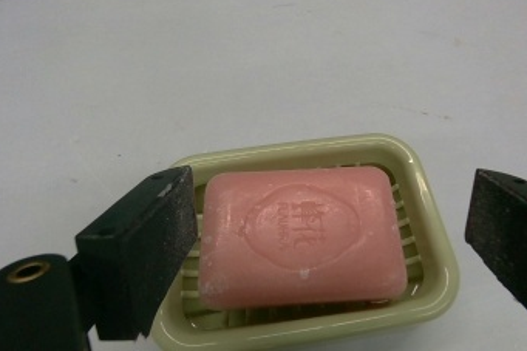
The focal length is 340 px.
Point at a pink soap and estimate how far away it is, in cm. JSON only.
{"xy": [302, 240], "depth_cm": 12.3}
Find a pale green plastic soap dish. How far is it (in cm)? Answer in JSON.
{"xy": [190, 327], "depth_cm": 12.5}
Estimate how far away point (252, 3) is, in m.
0.26
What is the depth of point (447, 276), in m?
0.13
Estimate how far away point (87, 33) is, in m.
0.24
